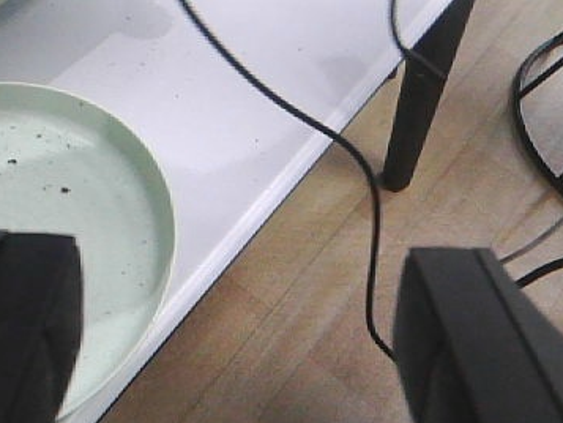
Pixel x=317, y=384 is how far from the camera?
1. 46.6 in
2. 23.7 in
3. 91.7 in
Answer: 1
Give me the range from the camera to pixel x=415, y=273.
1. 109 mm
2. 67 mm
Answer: 1
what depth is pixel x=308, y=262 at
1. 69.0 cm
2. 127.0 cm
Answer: 2
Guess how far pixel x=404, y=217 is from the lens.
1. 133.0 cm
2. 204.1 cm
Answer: 1
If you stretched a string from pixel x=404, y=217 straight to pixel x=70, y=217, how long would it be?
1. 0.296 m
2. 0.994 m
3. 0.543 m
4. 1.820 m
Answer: 2
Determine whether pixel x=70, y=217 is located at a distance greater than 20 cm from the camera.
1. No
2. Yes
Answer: 2
